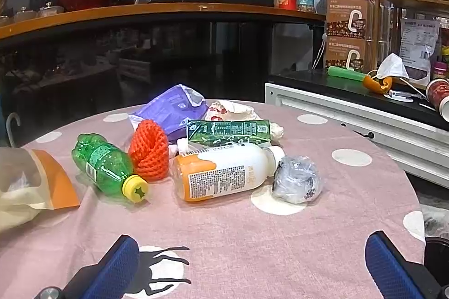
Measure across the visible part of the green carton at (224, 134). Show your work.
True size ≈ 12.0 cm
Edge pixels: (186, 134), (271, 134)
Apparent size = 271 - 186 = 85 px
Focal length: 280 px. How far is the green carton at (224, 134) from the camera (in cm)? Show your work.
Distance = focal length × true size / apparent size = 280 × 12.0 / 85 = 39.5 cm
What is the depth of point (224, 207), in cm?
33.6
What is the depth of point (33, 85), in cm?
134.9
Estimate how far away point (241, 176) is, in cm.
33.6
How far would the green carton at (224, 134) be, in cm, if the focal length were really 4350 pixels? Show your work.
Distance = focal length × true size / apparent size = 4350 × 12.0 / 85 = 614.1 cm
